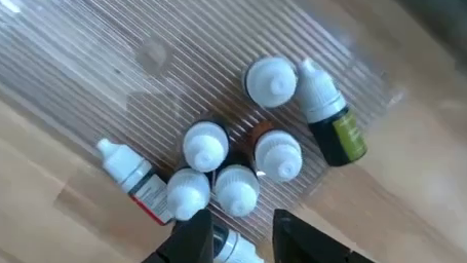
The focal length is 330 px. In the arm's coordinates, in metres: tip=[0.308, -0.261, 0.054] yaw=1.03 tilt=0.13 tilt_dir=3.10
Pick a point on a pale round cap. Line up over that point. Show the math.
Pale round cap: at (206, 139)
Going straight down, the gripper lands at: (241, 197)
Error right in the picture ≈ -0.013 m
Error up in the picture ≈ 0.024 m
Picture right, in the arm's axes = (cos(yaw), sin(yaw)) = (cos(1.03), sin(1.03)) = (0.515, 0.857)
Picture up, in the arm's axes = (-sin(yaw), cos(yaw)) = (-0.857, 0.515)
Move = error right · picture right + error up · picture up = -0.013 · (0.515, 0.857) + 0.024 · (-0.857, 0.515) = (-0.027, 0.001) m
New position = tip + move = (0.308, -0.261) + (-0.027, 0.001) = (0.281, -0.260) m
Distance to move = √((-0.027)² + 0.001²) = 0.027 m
Already lined up (within 0.02 m)? 0.027 ≥ 0.02, so no
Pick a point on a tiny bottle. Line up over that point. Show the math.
Tiny bottle: at (236, 181)
Going straight down, the gripper lands at: (241, 197)
Error right in the picture ≈ -0.002 m
Error up in the picture ≈ 0.006 m
Picture right, in the arm's axes = (cos(yaw), sin(yaw)) = (cos(1.03), sin(1.03)) = (0.515, 0.857)
Picture up, in the arm's axes = (-sin(yaw), cos(yaw)) = (-0.857, 0.515)
Move = error right · picture right + error up · picture up = -0.002 · (0.515, 0.857) + 0.006 · (-0.857, 0.515) = (-0.006, 0.001) m
New position = tip + move = (0.308, -0.261) + (-0.006, 0.001) = (0.302, -0.260) m
Distance to move = √((-0.006)² + 0.001²) = 0.006 m
Already lined up (within 0.02 m)? 0.006 < 0.02, so yes
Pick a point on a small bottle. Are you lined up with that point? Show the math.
Small bottle: at (129, 168)
Going straight down, the gripper lands at: (241, 197)
Error right in the picture ≈ -0.050 m
Error up in the picture ≈ 0.006 m
Picture right, in the arm's axes = (cos(yaw), sin(yaw)) = (cos(1.03), sin(1.03)) = (0.515, 0.857)
Picture up, in the arm's axes = (-sin(yaw), cos(yaw)) = (-0.857, 0.515)
Move = error right · picture right + error up · picture up = -0.050 · (0.515, 0.857) + 0.006 · (-0.857, 0.515) = (-0.031, -0.040) m
New position = tip + move = (0.308, -0.261) + (-0.031, -0.040) = (0.277, -0.301) m
Distance to move = √((-0.031)² + (-0.040)²) = 0.051 m
Lined up (within 0.02 m)? 0.051 ≥ 0.02, so no
